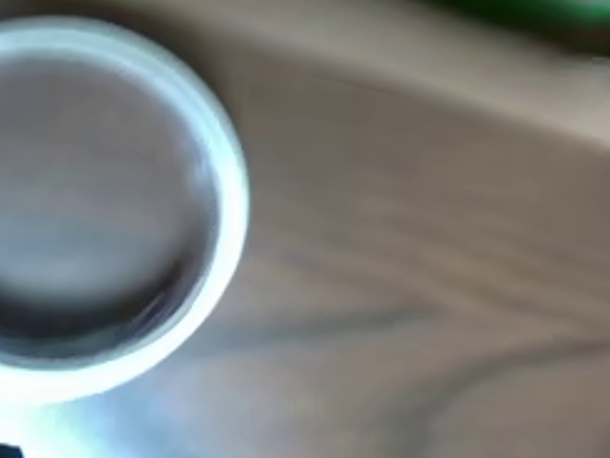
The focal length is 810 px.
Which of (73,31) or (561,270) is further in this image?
(561,270)

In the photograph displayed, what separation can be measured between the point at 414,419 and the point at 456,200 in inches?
2.97

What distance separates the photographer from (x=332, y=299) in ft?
0.843

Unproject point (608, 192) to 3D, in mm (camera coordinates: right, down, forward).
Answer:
(111, -13, 285)

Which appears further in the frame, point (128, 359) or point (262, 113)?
point (262, 113)

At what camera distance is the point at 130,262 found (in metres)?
0.236

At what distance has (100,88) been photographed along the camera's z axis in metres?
0.226

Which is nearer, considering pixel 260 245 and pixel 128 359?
pixel 128 359

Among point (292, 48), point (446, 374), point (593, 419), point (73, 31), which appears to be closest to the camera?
point (73, 31)

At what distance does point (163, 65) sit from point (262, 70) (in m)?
0.039

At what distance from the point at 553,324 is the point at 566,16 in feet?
0.392

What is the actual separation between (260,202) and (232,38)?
1.91 inches

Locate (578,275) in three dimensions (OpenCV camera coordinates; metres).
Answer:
(0.100, 0.017, 0.286)

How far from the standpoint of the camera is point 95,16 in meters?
0.223

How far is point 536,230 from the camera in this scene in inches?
10.92

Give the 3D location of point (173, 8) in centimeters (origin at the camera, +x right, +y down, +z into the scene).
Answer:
(-3.6, -6.1, 22.8)

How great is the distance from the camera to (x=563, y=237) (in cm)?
28.1

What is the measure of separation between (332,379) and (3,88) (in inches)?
5.06

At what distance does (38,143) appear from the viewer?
8.80 inches

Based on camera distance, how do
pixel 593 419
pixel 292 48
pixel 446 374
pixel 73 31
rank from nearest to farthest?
1. pixel 73 31
2. pixel 292 48
3. pixel 446 374
4. pixel 593 419

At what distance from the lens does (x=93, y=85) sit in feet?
0.740

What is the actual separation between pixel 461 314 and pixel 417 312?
0.017 metres

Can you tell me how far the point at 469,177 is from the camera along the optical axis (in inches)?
10.47
